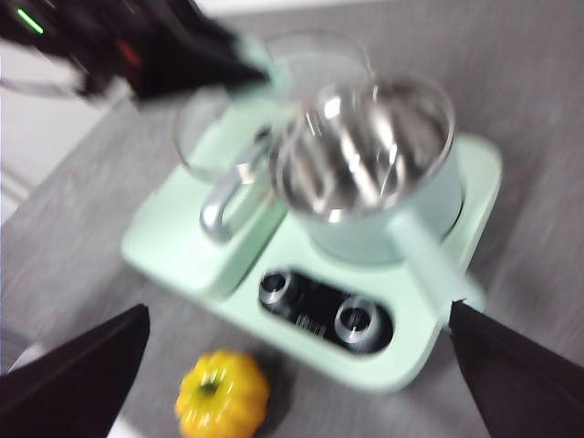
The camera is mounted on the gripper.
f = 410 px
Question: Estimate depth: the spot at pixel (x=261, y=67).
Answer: 11.1 inches

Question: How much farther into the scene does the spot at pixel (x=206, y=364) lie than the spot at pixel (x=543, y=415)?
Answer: 11.8 inches

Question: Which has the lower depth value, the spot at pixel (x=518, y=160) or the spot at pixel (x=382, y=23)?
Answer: the spot at pixel (x=518, y=160)

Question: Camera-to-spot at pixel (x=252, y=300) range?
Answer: 15.3 inches

